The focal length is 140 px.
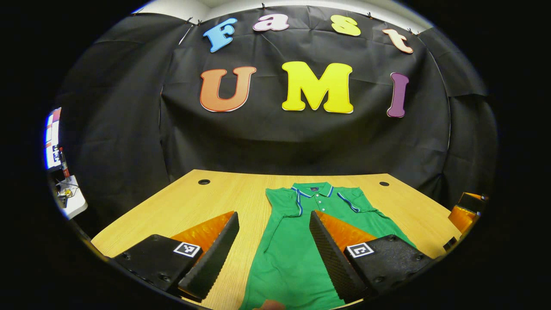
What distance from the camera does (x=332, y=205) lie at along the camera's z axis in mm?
400

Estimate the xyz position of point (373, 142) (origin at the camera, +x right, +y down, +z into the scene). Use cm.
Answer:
(52.6, -8.6, 60.7)

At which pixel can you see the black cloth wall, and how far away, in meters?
(275, 142), 0.640 meters

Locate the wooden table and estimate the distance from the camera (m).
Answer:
(193, 206), 0.364 m

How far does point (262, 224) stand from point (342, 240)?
0.28 meters

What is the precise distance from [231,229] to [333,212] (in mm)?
354

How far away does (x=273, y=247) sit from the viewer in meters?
0.24

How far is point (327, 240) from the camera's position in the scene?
0.09 metres

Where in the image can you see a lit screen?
(51, 137)

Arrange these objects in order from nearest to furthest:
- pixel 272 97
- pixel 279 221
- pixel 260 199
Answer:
pixel 279 221 < pixel 260 199 < pixel 272 97

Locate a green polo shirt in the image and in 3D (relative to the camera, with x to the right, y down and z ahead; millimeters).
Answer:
(297, 254), at (46, 232, 220)

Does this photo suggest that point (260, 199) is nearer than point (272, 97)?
Yes

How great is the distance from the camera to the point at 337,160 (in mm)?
649

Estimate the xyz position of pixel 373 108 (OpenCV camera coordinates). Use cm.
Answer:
(49.9, -28.0, 53.2)

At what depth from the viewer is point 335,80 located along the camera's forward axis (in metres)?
0.53

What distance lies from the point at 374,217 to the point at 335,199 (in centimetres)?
16.4

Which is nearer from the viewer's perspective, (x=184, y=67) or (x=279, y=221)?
(x=279, y=221)

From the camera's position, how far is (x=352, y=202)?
399mm

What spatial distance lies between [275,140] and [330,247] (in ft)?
1.92

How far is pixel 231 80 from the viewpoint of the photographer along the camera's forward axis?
581mm

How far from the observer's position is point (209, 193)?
18.56 inches
